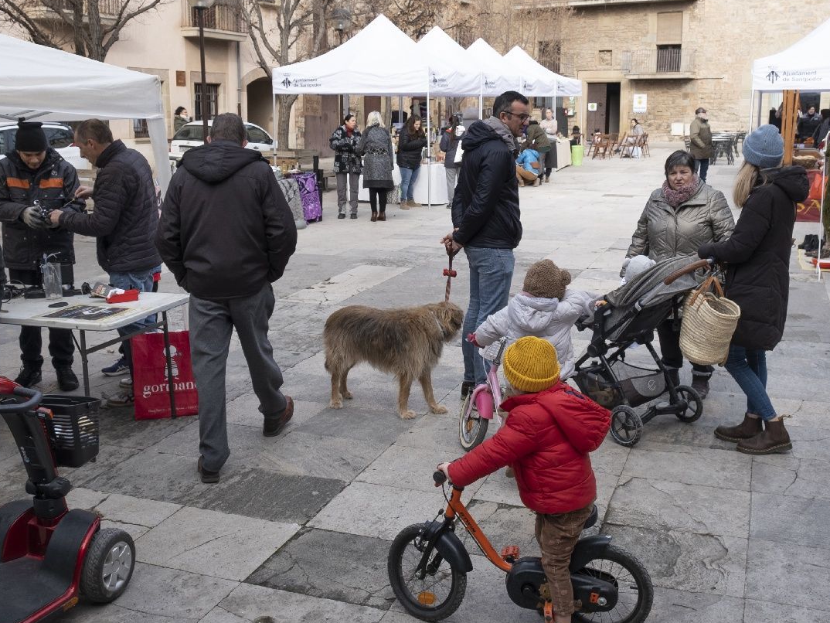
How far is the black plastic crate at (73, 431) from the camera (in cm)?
327.9
